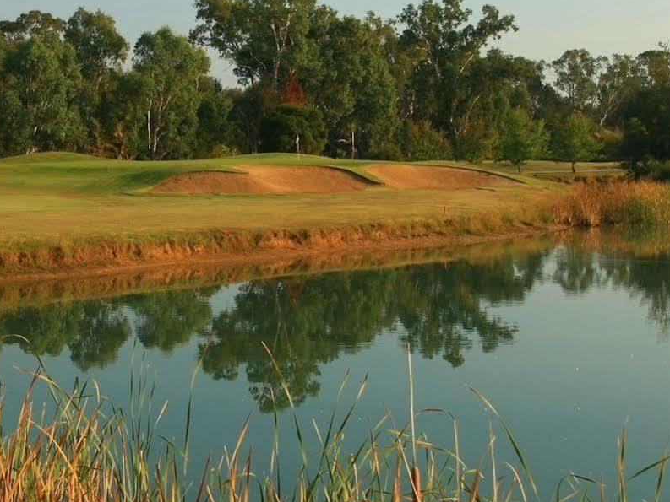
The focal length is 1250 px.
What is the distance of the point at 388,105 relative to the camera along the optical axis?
62.6m

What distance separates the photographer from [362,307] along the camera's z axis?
55.4ft

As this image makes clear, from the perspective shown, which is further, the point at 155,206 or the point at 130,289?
the point at 155,206

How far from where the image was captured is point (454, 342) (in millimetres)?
13989

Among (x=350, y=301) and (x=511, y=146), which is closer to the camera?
(x=350, y=301)

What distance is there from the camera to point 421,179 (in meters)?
39.4

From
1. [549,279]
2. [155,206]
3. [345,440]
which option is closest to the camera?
[345,440]

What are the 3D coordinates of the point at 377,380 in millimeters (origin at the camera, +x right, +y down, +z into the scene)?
(358, 1143, 11150)

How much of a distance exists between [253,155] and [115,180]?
6.67m

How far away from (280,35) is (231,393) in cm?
5775

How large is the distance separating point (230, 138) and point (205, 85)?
9418 millimetres

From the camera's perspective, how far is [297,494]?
497cm

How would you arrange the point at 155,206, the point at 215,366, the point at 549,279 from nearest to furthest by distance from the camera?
the point at 215,366 → the point at 549,279 → the point at 155,206

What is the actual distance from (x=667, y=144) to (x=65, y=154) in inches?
1066

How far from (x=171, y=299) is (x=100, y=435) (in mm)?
11244

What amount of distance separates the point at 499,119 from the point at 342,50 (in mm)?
9232

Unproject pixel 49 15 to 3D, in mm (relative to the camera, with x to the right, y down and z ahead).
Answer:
(-16837, -13943, 72207)

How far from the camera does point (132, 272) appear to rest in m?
20.1

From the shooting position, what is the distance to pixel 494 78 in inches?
2690

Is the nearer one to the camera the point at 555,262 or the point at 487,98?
the point at 555,262

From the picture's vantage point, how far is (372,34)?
66.4 m

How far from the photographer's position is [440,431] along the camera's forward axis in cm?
874

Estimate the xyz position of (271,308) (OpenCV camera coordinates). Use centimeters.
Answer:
(-86, 77, 1676)
